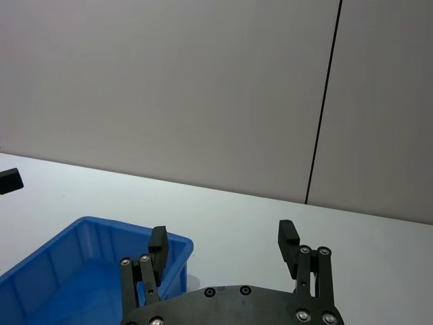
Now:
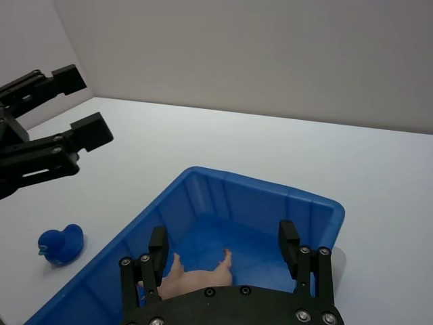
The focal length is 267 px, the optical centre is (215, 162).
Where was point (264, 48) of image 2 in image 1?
[155, 127]
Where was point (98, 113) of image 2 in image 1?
[15, 168]
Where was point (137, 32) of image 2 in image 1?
[44, 98]
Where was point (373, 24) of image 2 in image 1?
[227, 123]
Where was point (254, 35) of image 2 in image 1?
[148, 117]
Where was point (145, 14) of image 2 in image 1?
[55, 86]
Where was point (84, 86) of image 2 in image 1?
out of view
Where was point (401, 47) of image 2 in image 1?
[244, 139]
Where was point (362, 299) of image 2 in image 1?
hidden
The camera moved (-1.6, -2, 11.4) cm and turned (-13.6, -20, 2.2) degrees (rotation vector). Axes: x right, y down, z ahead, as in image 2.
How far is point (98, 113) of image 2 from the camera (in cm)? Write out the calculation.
Match in image 1: (15, 168)
Lens distortion: small
Without the rotation = (15, 168) rotated by (13.6, 20, -2.2) degrees = (131, 112)
Parallax in x = 131 − 98 = 33 px
Pixels from centre = 131 − 215 = -84 px
Depth = (focal length × move right − pixels from centre × move ahead) / parallax = (267 × (-1.6) − (-84) × 11.4) / 33 = (-427.2 − (-957.6)) / 33 = 530.4 / 33 = 16.1 cm
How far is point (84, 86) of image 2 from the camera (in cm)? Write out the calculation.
Match in image 1: out of view, so can't triangulate
Estimated depth ≈ 21.4 cm
